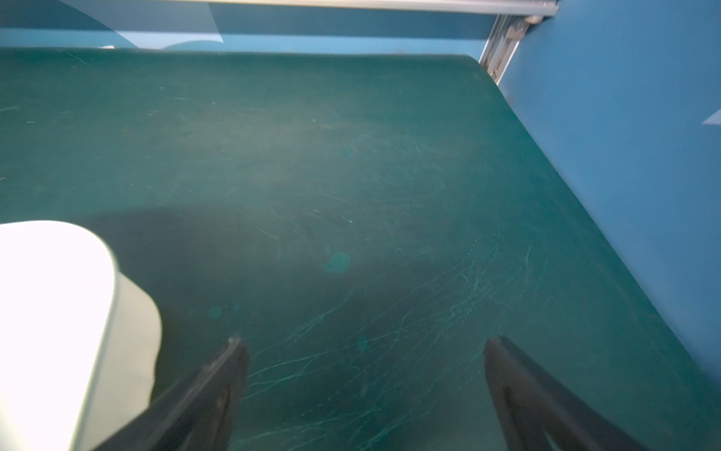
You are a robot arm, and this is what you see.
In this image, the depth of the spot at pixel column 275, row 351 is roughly 16.2 cm.
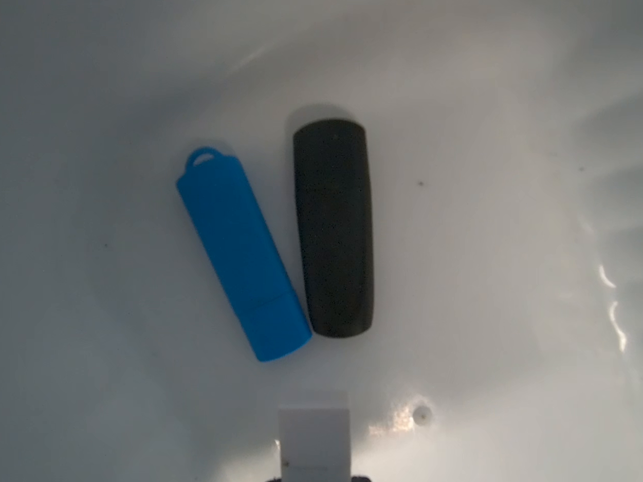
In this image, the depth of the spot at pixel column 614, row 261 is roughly 9.6 cm.
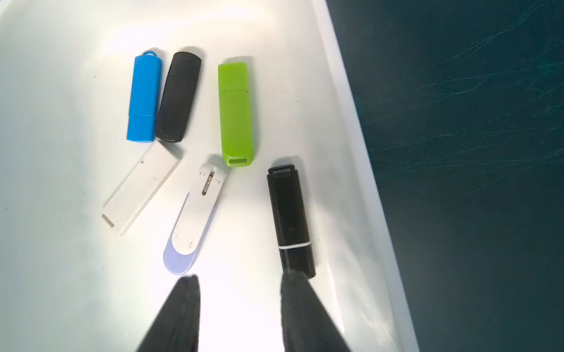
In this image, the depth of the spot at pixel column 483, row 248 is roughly 20.1 cm.
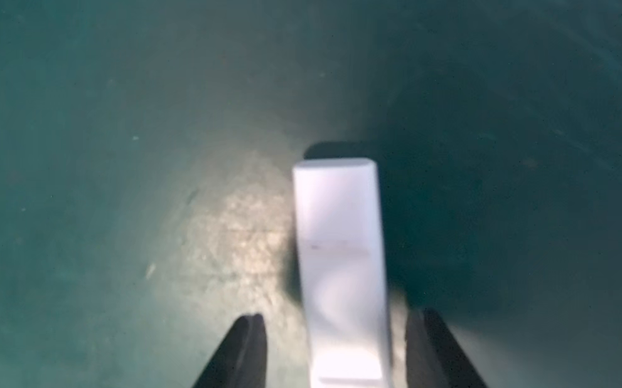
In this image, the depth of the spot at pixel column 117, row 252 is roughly 12.0 cm.
